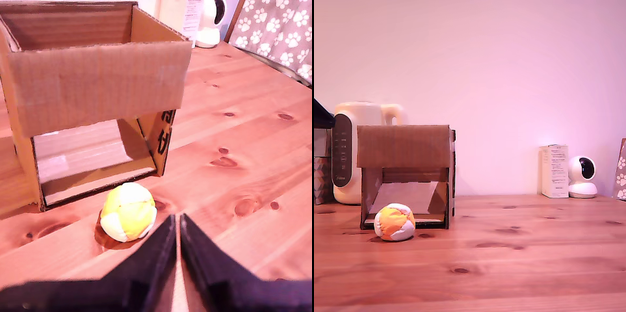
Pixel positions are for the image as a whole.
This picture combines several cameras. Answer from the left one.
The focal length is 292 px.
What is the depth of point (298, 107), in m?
0.568
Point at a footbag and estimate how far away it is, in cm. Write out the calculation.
Position in the image: (128, 211)
Edges: (118, 241), (140, 185)
Size in the image = sqrt((140 - 118)^2 + (241 - 185)^2) = 60 px
Real size ≈ 5.6 cm
Depth = focal length * real size / size in the image = 292 * 5.6 / 60 = 27.3 cm
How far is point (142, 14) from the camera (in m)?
0.310
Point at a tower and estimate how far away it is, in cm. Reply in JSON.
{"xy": [95, 90], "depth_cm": 24.0}
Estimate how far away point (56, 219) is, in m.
0.304
